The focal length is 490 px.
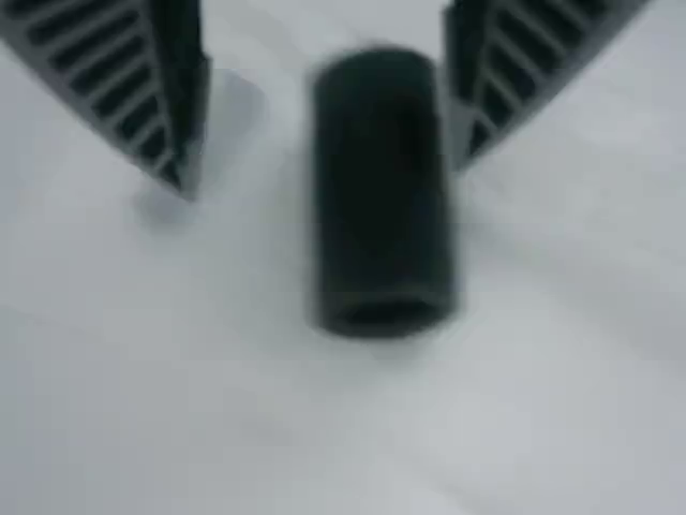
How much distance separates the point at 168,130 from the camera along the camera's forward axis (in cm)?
9.6

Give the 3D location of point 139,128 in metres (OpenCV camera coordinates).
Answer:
(-0.038, -0.023, 0.094)

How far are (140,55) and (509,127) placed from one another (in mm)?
65

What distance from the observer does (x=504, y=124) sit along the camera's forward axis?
0.288 ft

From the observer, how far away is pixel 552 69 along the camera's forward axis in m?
0.072

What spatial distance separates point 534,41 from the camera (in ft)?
0.232

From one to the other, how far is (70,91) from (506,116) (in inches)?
2.92

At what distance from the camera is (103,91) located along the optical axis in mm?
84

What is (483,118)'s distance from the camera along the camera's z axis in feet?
0.294

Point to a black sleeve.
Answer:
(381, 192)

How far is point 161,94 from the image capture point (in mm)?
88

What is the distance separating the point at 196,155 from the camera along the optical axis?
4.38 inches

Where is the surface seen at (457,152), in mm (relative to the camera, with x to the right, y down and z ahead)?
(26, -21, 106)
